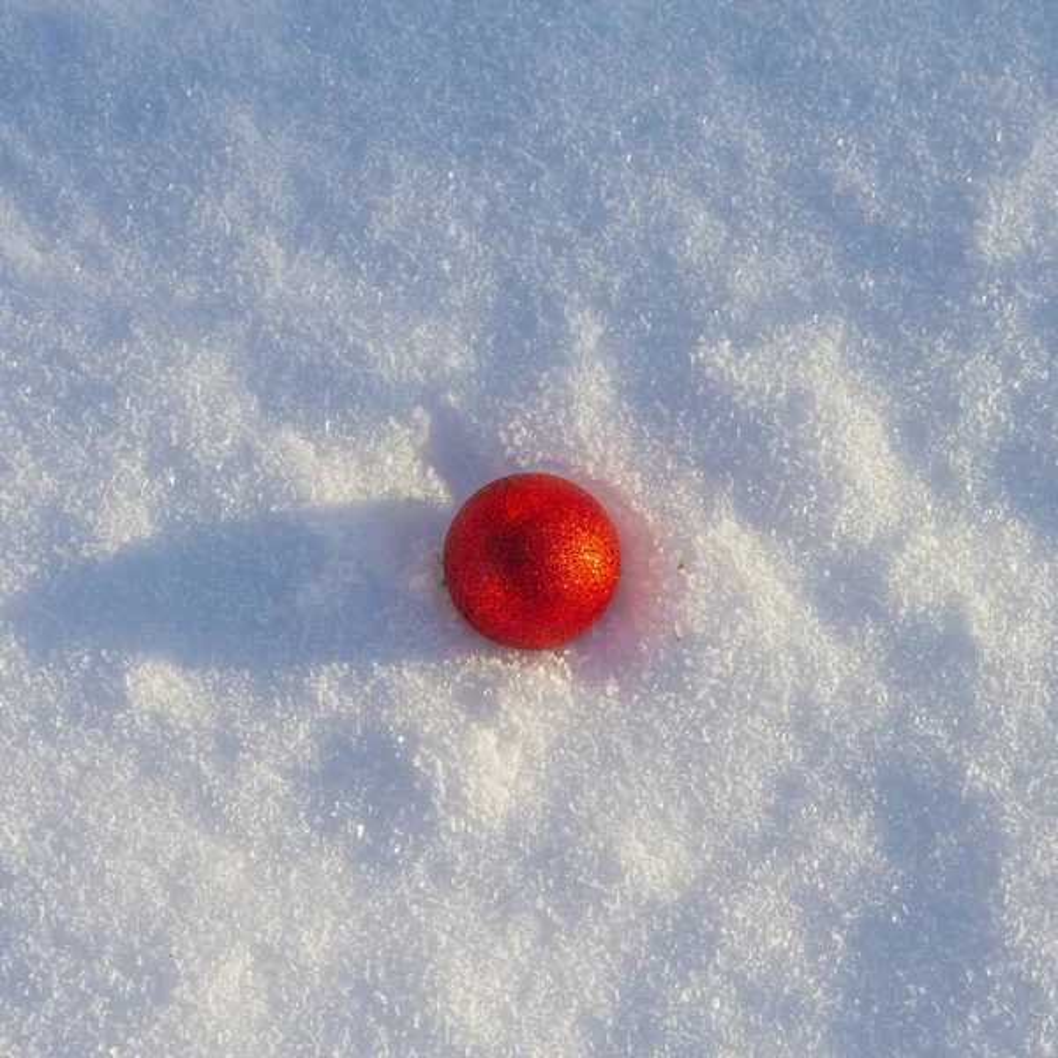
breadth of the red ball at <531, 561> ... 2.4 inches
